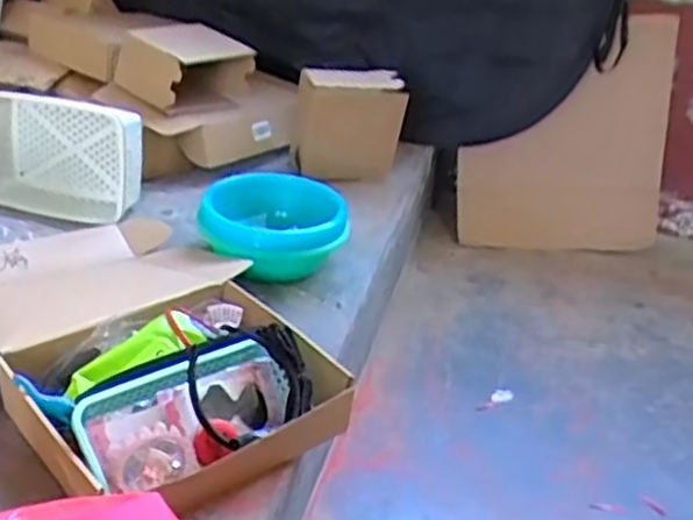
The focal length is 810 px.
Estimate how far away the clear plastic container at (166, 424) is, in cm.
86.3
